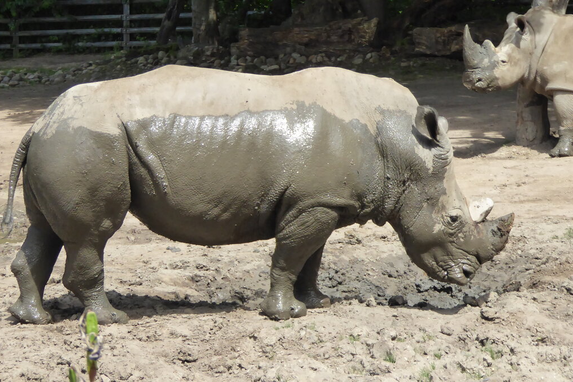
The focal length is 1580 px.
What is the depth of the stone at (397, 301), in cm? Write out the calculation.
Endpoints: (387, 302), (406, 301)
Physical size: about 14.3 cm
Apparent size = sqrt((406 - 387)^2 + (302 - 301)^2) = 19 px
Distance from the camera = focal length * physical size / apparent size = 1580 * 14.3 / 19 = 1189.2 cm
